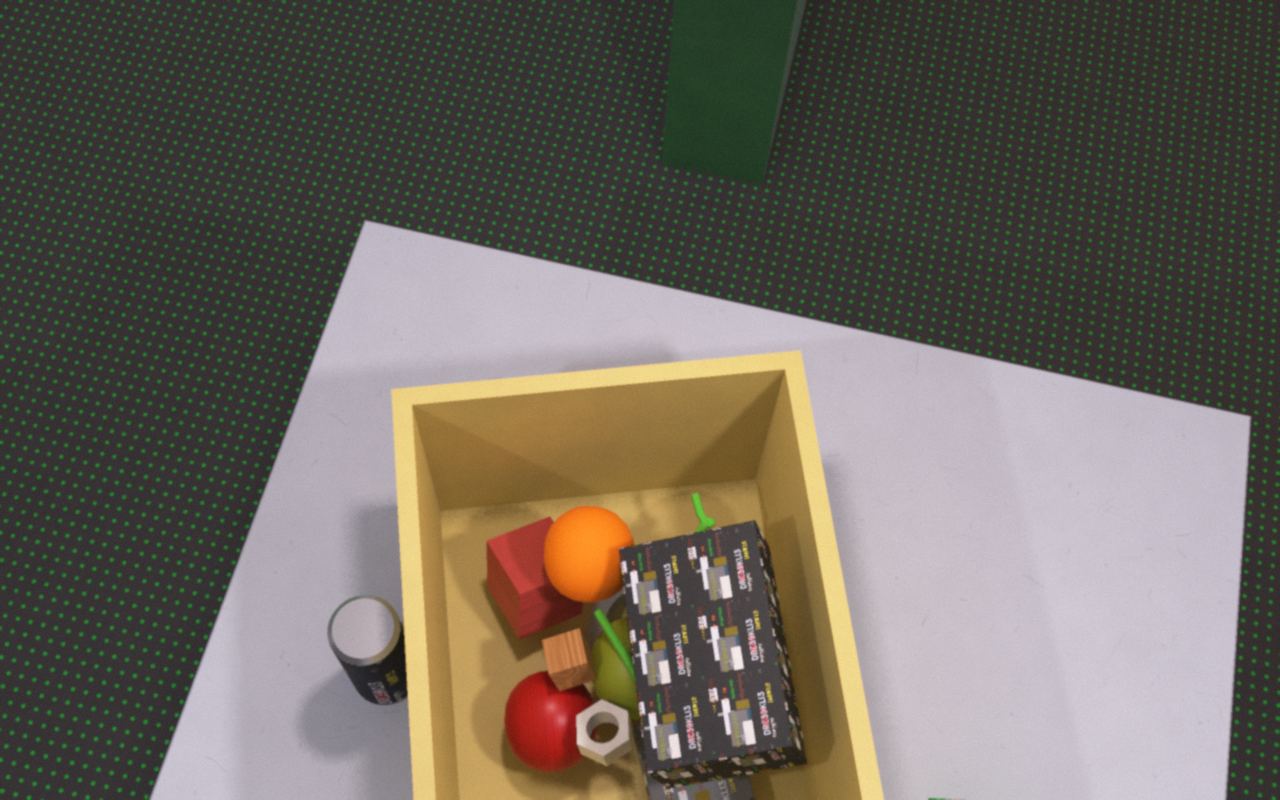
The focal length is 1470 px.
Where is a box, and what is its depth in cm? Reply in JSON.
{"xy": [710, 657], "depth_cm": 101.5}
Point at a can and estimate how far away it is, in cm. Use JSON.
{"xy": [370, 648], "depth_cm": 106.4}
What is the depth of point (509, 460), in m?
1.167
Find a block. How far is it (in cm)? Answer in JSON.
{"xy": [569, 659], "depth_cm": 109.1}
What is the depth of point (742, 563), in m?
1.037
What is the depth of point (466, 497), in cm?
122.8
